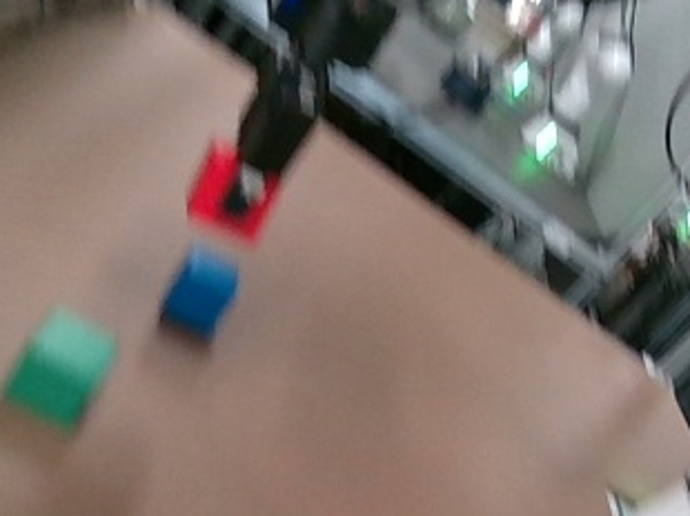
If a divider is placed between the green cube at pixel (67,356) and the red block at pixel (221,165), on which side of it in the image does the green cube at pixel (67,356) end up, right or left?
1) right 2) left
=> 2
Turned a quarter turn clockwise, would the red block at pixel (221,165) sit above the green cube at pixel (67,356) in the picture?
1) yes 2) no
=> 2
